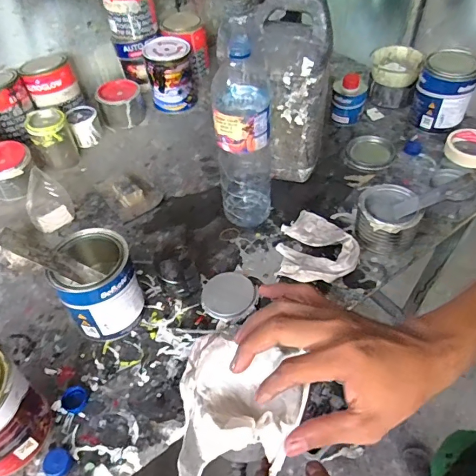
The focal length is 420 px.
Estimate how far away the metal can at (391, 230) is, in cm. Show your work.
Endpoints: (389, 184), (389, 254)
Physical size ≈ 11.7 cm
Apparent size = 254 − 184 = 70 px
Distance from the camera = focal length × physical size / apparent size = 420 × 11.7 / 70 = 70.2 cm
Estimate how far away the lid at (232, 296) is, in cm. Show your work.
Endpoints: (200, 296), (258, 296)
Physical size ≈ 8.9 cm
Apparent size = 258 − 200 = 58 px
Distance from the camera = focal length × physical size / apparent size = 420 × 8.9 / 58 = 64.4 cm
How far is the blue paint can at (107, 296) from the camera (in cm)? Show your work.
Endpoints: (72, 234), (125, 334)
Physical size ≈ 16.5 cm
Apparent size = √((125 − 72)² + (334 − 234)²) = 113 px
Distance from the camera = focal length × physical size / apparent size = 420 × 16.5 / 113 = 61.3 cm
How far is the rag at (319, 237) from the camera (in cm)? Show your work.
Endpoints: (275, 248), (360, 248)
Physical size ≈ 14.1 cm
Apparent size = 360 − 275 = 85 px
Distance from the camera = focal length × physical size / apparent size = 420 × 14.1 / 85 = 69.7 cm
